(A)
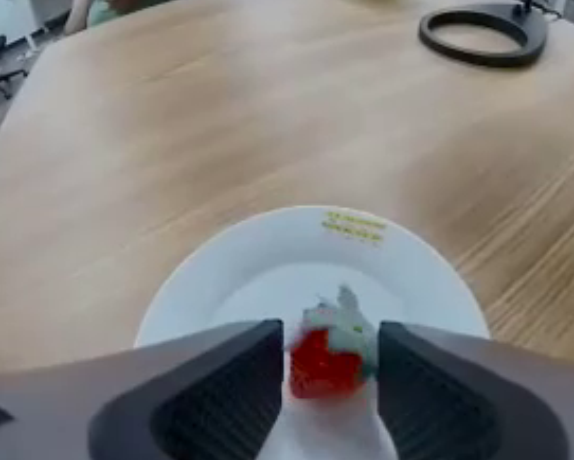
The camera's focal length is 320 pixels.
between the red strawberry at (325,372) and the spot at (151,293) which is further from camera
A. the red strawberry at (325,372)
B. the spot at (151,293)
B
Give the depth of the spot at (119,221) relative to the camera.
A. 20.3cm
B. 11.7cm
A
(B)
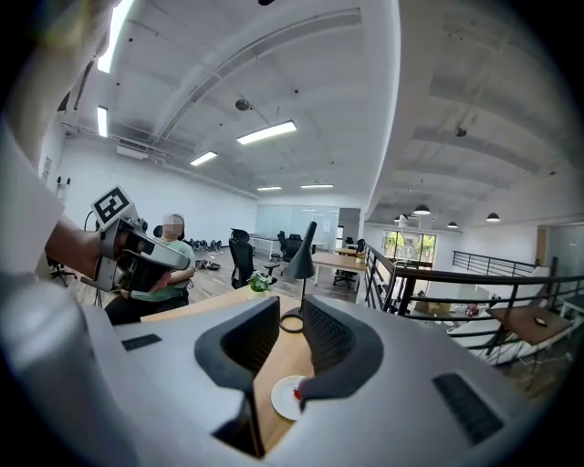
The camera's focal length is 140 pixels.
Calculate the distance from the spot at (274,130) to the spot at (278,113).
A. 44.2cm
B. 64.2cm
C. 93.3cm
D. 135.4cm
C
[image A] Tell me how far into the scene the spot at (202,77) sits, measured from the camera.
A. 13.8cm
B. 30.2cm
B
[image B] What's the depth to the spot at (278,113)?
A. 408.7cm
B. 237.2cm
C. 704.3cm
B
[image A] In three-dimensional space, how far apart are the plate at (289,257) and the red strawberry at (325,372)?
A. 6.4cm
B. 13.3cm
A
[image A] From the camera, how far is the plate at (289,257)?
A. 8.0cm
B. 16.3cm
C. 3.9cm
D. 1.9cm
B
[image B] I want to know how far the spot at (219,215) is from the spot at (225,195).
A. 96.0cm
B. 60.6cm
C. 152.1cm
A
